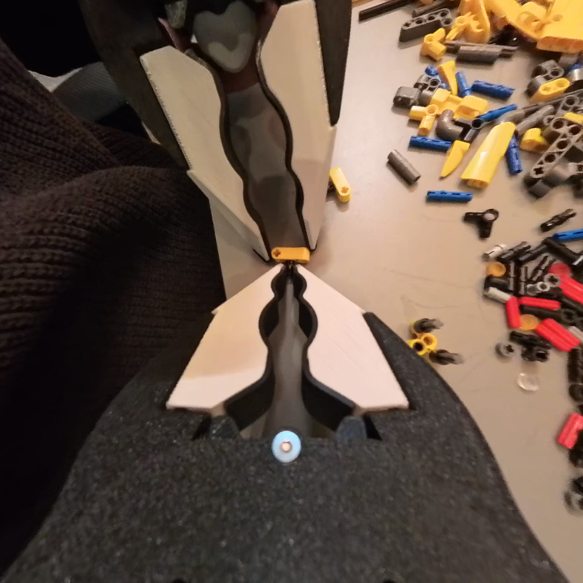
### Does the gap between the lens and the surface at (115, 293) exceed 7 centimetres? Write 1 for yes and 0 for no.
1

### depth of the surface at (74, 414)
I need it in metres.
From the lens, the surface at (74, 414) is about 0.126 metres away.

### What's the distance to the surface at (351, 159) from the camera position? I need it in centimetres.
From the lens, the surface at (351, 159) is about 16.6 centimetres away.

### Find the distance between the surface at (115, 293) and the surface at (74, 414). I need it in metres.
Taking depth into account, the surface at (115, 293) and the surface at (74, 414) are 0.063 metres apart.

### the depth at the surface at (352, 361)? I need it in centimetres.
In camera coordinates, the surface at (352, 361) has a depth of 7.6 centimetres.

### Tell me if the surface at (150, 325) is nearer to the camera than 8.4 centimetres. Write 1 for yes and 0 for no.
0

